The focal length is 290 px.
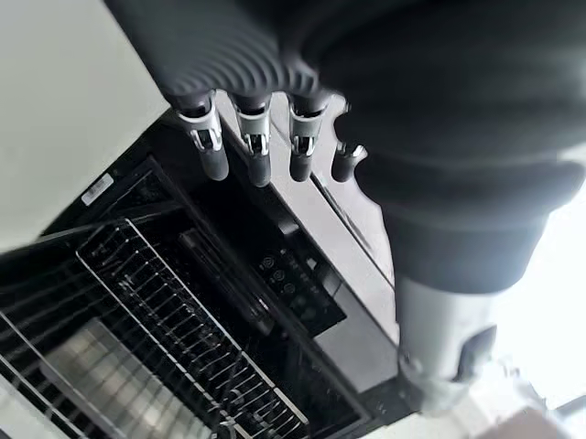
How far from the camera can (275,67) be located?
0.233 ft

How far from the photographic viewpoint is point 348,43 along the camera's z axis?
0.051m

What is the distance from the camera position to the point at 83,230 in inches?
14.26

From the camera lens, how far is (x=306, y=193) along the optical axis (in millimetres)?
324

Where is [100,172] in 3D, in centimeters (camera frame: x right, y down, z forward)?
(-26.4, -8.7, 37.9)

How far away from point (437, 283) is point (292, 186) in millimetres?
269

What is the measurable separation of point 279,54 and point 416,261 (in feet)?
0.189

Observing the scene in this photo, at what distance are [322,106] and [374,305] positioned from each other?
277 millimetres

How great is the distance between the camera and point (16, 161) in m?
0.360

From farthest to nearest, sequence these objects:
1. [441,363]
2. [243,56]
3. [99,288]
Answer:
[99,288] → [441,363] → [243,56]

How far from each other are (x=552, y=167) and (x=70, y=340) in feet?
1.867

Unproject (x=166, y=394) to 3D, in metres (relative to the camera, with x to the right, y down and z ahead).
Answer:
(-0.205, 0.248, 0.444)

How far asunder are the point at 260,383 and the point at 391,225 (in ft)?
1.490

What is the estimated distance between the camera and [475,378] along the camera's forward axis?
0.332 ft

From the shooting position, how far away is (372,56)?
1.89 inches

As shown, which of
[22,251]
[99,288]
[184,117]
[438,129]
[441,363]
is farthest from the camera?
[99,288]

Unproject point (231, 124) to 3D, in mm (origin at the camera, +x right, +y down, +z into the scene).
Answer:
(-74, -126, 316)

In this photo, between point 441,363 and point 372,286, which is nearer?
point 441,363

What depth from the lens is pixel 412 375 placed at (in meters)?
0.105

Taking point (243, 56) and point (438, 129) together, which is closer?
point (438, 129)

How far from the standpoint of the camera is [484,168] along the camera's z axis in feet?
0.153

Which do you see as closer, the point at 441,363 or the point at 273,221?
the point at 441,363

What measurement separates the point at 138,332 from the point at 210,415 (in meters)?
0.174
